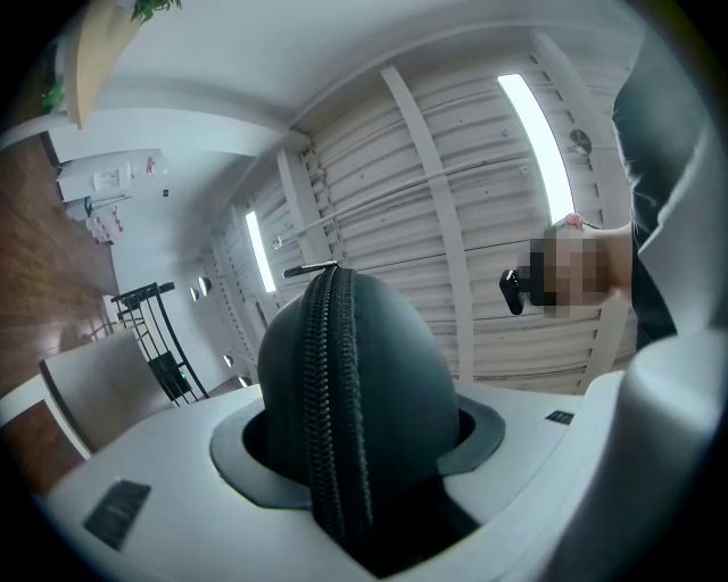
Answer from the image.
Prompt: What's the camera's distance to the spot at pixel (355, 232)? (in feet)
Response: 6.6 feet

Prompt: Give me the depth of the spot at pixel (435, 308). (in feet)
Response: 5.9 feet

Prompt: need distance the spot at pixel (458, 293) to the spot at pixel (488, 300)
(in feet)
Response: 1.5 feet

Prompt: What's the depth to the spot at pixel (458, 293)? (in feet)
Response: 4.5 feet

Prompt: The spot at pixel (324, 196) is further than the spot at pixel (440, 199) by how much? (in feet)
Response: 2.7 feet

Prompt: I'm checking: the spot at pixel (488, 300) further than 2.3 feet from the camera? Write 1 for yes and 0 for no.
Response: 1

